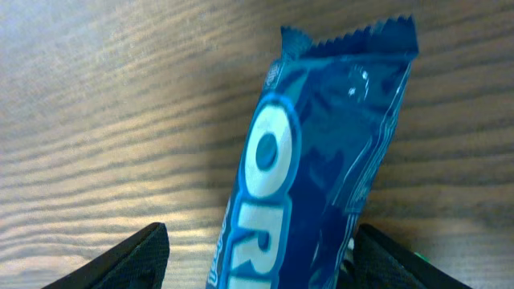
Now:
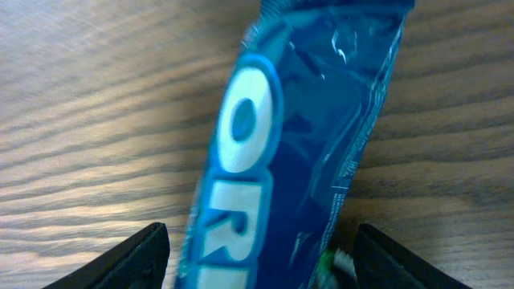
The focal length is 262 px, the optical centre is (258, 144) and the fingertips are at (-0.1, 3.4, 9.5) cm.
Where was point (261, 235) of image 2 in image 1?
[282, 252]
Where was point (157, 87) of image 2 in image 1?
[189, 111]
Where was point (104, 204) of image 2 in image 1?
[142, 215]
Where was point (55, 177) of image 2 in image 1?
[99, 189]
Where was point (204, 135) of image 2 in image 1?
[232, 156]
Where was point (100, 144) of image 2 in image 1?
[138, 162]
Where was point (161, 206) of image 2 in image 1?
[192, 219]
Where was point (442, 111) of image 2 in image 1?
[452, 138]
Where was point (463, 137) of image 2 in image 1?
[473, 163]
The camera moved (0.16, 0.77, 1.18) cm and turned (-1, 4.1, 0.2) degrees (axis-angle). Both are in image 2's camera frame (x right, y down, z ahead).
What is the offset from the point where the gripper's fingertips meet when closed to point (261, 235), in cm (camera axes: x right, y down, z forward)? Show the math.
In image 1: (282, 252)
Lens distortion: small
With the camera's turn undone = (282, 252) rotated by (1, -4.1, -0.2) degrees = (263, 246)
Parallax in y = 246 - 235 = 11 px
Pixels from centre = 246 - 144 = 102 px
Depth = (focal length × move down - pixels from centre × move ahead) / parallax = (262 × 0.77 - 102 × 1.18) / 11 = (201.74 - 120.36) / 11 = 81.38 / 11 = 7.4 cm
Right of the camera = (x - centre x) × depth / focal length = (261 - 258) × 7.4 / 262 = 0.1 cm
Down from the camera = (y - centre y) × depth / focal length = (235 - 144) × 7.4 / 262 = 2.6 cm
From the fingertips = (right, down, depth) - fingertips = (0.1, 2.6, 7.4) - (-0.1, 3.4, 9.5) = (0.2, -0.8, -2.1) cm
Would closing now pinch that exact spot? maybe
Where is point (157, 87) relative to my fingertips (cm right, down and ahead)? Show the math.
In image 1: (189, 111)
Lens distortion: small
With the camera's turn undone = (189, 111) rotated by (1, -4.1, -0.2) degrees = (168, 106)
Parallax in y = 106 - 87 = 19 px
Pixels from centre = 106 - 144 = -38 px
Depth = (focal length × move down - pixels from centre × move ahead) / parallax = (262 × 0.77 - (-38) × 1.18) / 19 = (201.74 - (-44.84)) / 19 = 246.58 / 19 = 13.0 cm
Right of the camera = (x - centre x) × depth / focal length = (157 - 258) × 13.0 / 262 = -5.0 cm
Down from the camera = (y - centre y) × depth / focal length = (87 - 144) × 13.0 / 262 = -2.8 cm
From the fingertips = (right, down, depth) - fingertips = (-5.0, -2.8, 13.0) - (-0.1, 3.4, 9.5) = (-4.9, -6.2, 3.5) cm
Would closing now pinch that exact spot? no
